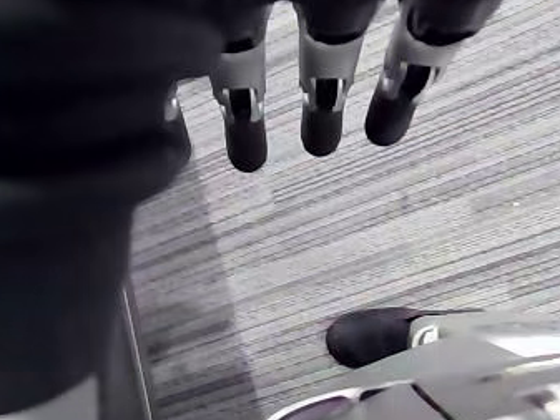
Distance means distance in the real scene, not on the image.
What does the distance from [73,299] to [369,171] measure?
65.8 cm

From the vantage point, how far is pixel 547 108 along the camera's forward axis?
66.8cm

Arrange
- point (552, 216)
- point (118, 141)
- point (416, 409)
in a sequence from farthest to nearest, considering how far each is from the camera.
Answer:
point (552, 216), point (416, 409), point (118, 141)

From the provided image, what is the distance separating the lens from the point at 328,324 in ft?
2.155

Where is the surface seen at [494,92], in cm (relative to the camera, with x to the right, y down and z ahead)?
(27.9, -15.2, 68.9)

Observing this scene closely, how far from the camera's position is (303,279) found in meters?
0.680

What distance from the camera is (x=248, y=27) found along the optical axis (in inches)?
4.39

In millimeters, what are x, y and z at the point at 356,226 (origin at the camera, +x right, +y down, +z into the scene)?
(103, 24, 684)

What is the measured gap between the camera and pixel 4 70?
0.163ft

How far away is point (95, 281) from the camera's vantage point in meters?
0.065

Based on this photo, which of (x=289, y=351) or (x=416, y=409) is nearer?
(x=416, y=409)

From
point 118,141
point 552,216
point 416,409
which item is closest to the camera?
point 118,141

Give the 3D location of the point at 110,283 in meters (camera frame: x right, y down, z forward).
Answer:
(-0.023, 0.010, 0.067)

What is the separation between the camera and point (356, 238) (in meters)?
0.680

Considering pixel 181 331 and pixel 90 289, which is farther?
pixel 181 331

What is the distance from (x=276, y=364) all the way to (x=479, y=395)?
558mm

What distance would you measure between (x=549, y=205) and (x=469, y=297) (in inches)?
5.89

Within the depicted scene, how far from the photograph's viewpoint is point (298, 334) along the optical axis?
662mm

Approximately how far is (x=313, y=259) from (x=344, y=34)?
1.842 feet

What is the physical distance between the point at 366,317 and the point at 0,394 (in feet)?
1.965

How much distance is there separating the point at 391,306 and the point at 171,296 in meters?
0.308

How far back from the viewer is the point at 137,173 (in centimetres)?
6.4

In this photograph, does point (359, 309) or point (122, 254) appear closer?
point (122, 254)
